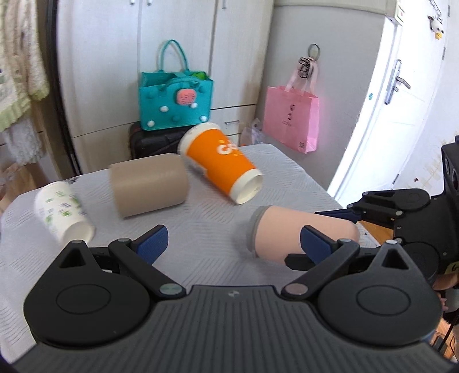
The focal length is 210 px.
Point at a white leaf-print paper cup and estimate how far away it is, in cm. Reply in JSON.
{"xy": [58, 207], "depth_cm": 19.9}
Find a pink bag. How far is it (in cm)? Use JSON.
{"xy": [290, 109], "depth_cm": 94.8}
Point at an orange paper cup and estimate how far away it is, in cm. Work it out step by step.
Position in the image: (227, 167)
Edges: (188, 130), (257, 192)
Span in pixels = √((257 − 188)² + (192 − 130)²) = 93 px
Actual span ≈ 15.3 cm
Distance from the camera = focal length × actual span / span in pixels = 210 × 15.3 / 93 = 34.5 cm
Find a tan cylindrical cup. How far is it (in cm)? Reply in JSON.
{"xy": [153, 183], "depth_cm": 26.4}
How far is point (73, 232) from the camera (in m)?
0.202
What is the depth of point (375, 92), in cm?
65.9
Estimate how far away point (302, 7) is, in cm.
76.4
